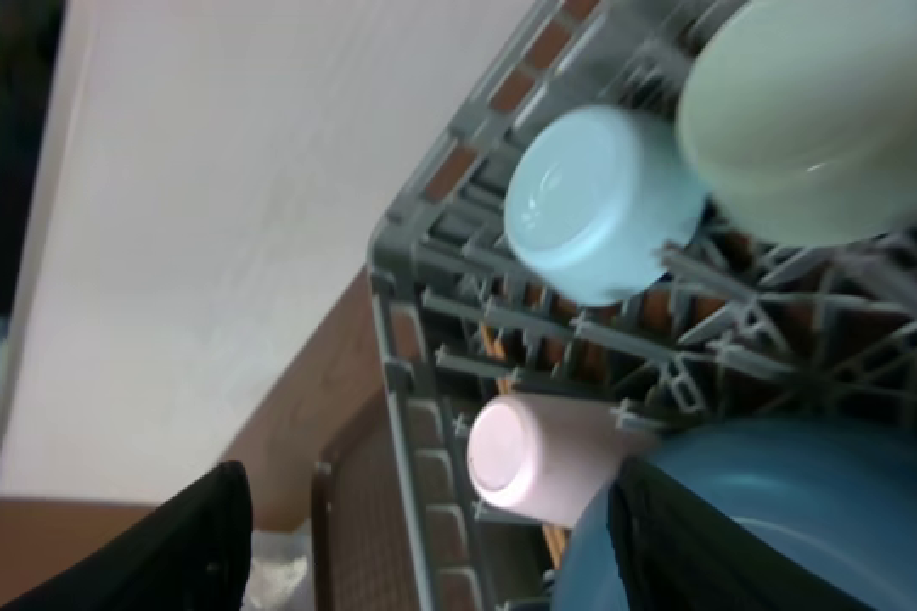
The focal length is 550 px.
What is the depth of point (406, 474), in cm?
35.8
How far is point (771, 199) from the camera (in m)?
0.217
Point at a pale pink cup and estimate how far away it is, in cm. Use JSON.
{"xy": [549, 443], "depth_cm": 26.1}
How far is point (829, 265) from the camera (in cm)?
25.8
